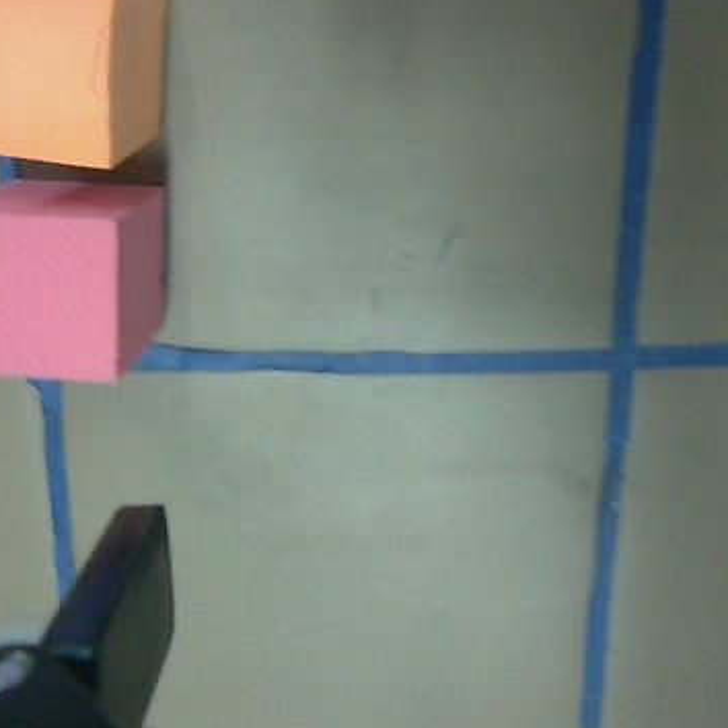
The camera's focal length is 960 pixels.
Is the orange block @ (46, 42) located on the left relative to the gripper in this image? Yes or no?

Yes.

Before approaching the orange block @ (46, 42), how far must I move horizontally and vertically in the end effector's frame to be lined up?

Shift 12.1 centimetres to the left and 8.3 centimetres up.

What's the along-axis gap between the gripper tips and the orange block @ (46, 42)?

The orange block @ (46, 42) is 15.7 centimetres ahead.

